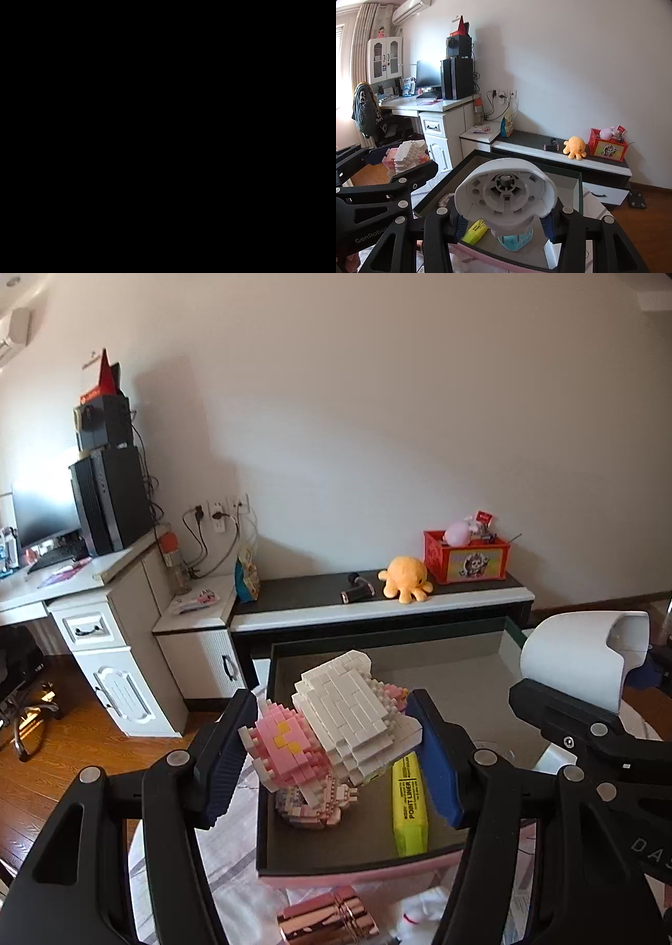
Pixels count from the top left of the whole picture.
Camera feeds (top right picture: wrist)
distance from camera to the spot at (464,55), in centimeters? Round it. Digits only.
112
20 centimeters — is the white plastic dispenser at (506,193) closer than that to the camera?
yes
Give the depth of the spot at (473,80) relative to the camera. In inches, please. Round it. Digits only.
52
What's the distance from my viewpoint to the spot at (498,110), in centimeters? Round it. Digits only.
140
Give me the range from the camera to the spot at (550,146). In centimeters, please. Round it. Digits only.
107
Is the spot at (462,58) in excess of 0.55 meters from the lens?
yes
